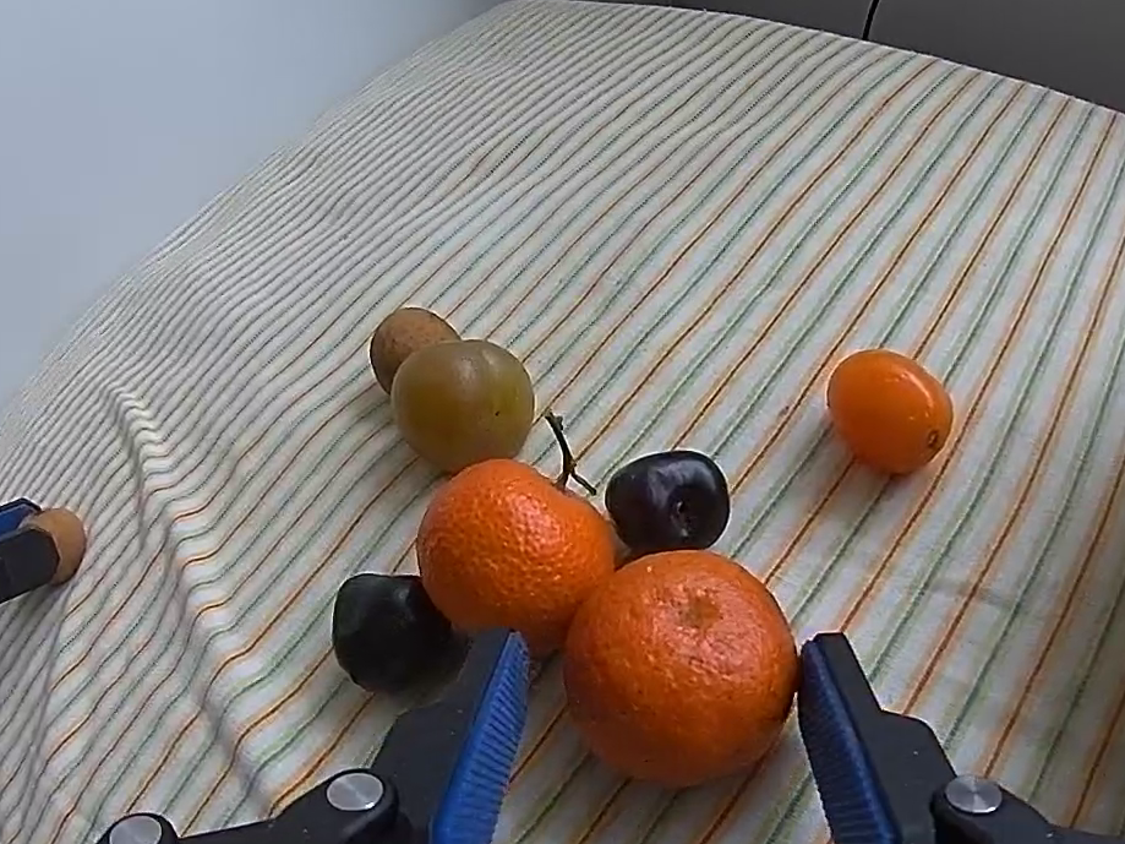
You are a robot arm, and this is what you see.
Input: Suppose the robot wants the kumquat to leave its view as fast as possible. Should it rotate the camera right or left?
Output: Left.
Input: If they were matching objects, which would take up fewer pixels in this wrist-camera shot, the green-yellow plum or the tangerine at [683, 663]?
Output: The green-yellow plum.
Input: With a depth crop keeping only points closer than some threshold, which of the green-yellow plum or the tangerine at [683, 663] could be kept while the other is removed?
Output: The tangerine.
Input: If you flipped this picture across its vertical axis, on which side of the tangerine at [683, 663] would the kumquat be: right or left?
Output: Left.
Input: Reading the image line by line, starting at the top like a page of text, which of the tangerine at [683, 663] or the green-yellow plum comes later?
Output: The tangerine.
Input: Drawing a vertical line through the tangerine at [683, 663], how many of the green-yellow plum and the tangerine at [683, 663] lie strictly to its right in the picture: none or one?
Output: None.
